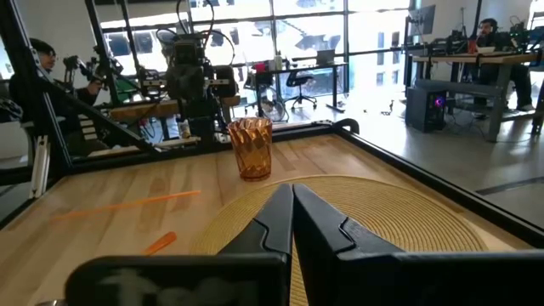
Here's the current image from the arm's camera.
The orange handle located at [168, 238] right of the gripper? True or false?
false

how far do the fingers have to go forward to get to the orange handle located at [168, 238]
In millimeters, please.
237 mm

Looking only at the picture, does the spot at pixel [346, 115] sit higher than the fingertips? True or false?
true

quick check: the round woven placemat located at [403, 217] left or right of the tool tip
right

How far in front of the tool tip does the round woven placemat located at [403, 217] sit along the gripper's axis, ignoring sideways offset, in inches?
9.7 in

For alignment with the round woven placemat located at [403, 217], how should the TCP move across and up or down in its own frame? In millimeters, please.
right 181 mm, down 174 mm

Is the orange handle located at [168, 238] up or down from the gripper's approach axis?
down

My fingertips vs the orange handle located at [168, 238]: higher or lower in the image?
higher

